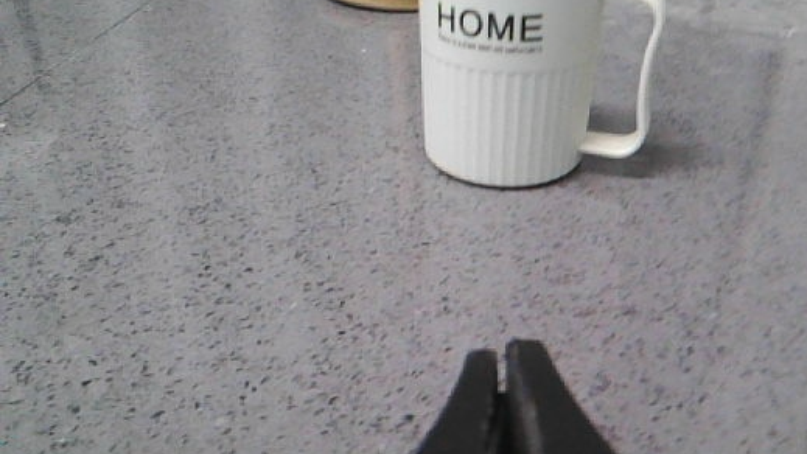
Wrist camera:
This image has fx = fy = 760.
Approach-axis distance from fingertips to the cup @ (509, 0), please.
Estimated 20.8 cm.
Homework: in the wrist camera image, how far above or below the gripper axis is the cup @ (509, 0)?
Around 3.6 cm up, I think.
